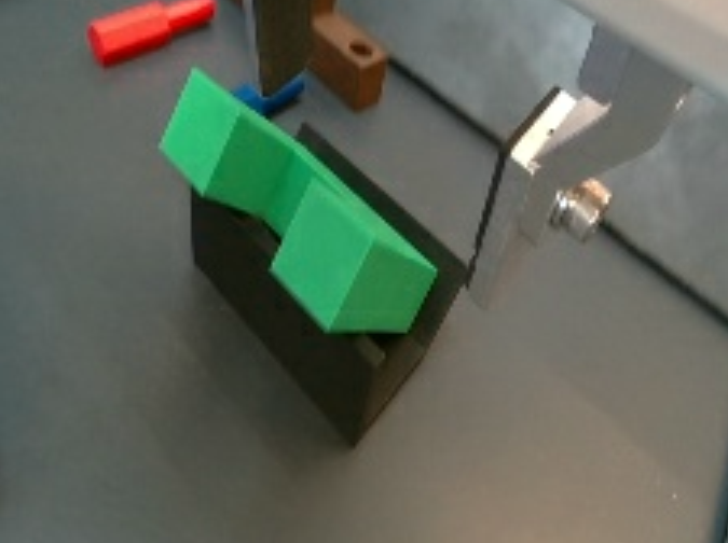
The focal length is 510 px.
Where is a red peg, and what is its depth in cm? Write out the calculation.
Location: (137, 30)
Edge pixels: (90, 46), (216, 4)
Apparent size = √((216 - 90)² + (46 - 4)²) = 133 px
True size ≈ 10.3 cm
Depth = focal length × true size / apparent size = 510 × 10.3 / 133 = 39.5 cm
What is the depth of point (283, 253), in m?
0.188
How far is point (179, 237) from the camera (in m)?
0.289
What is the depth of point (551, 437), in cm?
25.7
